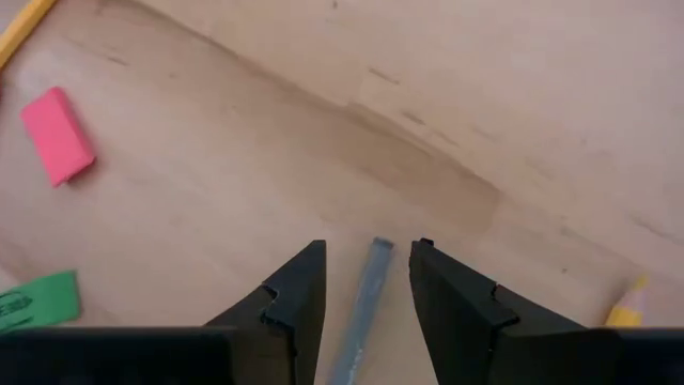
Of the grey crayon located at x=364, y=305 and the pink eraser located at x=57, y=135, the shallower in depth is the grey crayon.
The camera sees the green eraser located at x=34, y=302 at a depth of 14.5 centimeters.
The camera sees the point at x=107, y=189 at a depth of 15.6 centimeters.
The 3D distance between the grey crayon located at x=364, y=305 and the green eraser located at x=34, y=302 comes to 13.9 centimeters.
From the lens, the point at x=649, y=124 is about 13.0 centimeters away.
The point at x=278, y=235 is at a depth of 14.1 centimeters.
The distance of the pink eraser located at x=57, y=135 from the point at x=107, y=189 is about 3.5 centimeters.
